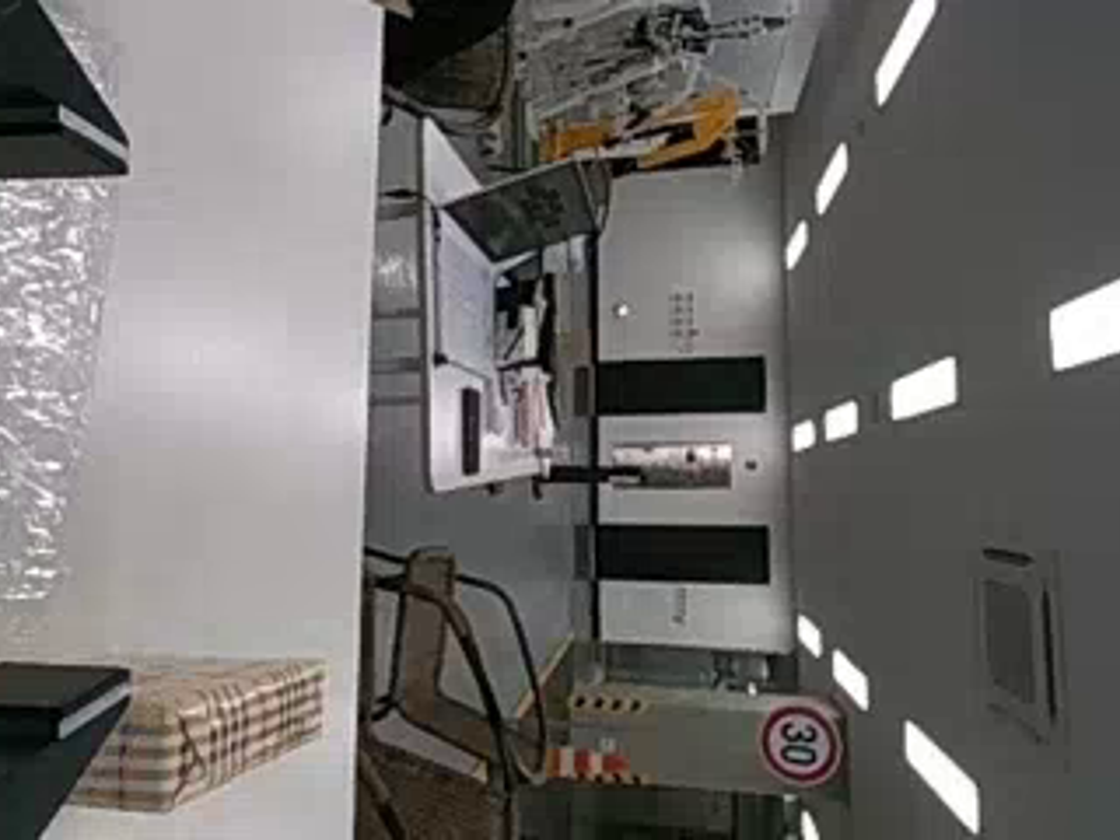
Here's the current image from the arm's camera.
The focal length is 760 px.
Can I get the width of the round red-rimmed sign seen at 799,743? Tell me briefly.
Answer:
44 centimetres wide.
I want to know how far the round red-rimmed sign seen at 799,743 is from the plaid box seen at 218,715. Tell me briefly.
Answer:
489 centimetres or so.
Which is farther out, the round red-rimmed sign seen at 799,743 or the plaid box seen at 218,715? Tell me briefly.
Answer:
It would be the round red-rimmed sign.
